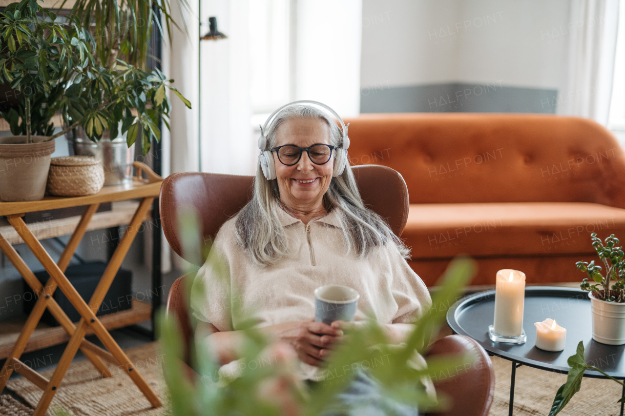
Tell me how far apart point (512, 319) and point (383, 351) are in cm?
128

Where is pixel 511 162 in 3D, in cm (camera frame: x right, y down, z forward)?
(109, -25, 298)

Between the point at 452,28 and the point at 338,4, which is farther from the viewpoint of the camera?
the point at 452,28

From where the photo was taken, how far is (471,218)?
2545mm

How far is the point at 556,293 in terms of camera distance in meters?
1.82

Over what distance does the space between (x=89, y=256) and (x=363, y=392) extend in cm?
199

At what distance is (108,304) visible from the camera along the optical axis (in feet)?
7.61

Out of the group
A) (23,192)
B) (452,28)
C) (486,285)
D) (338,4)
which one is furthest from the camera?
(452,28)

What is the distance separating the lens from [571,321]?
162 centimetres

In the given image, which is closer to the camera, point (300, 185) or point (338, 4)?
point (300, 185)

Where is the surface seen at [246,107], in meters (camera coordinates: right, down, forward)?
(-0.35, -0.55, 2.95)

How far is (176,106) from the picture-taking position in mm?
2727

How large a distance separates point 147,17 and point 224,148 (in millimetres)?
1130

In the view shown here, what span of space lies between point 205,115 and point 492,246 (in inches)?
61.5

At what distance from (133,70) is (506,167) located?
6.70ft

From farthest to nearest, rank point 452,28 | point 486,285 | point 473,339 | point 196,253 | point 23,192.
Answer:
point 452,28 > point 486,285 > point 23,192 > point 473,339 > point 196,253

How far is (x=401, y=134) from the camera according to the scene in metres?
2.94

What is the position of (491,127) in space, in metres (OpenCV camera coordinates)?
(0.98, -0.45, 3.01)

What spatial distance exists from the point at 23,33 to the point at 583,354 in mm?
1683

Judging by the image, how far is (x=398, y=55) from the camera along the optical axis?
166 inches

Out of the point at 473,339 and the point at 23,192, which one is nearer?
the point at 473,339

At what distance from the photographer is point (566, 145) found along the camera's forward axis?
9.80 feet

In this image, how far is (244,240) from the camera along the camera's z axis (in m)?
1.39
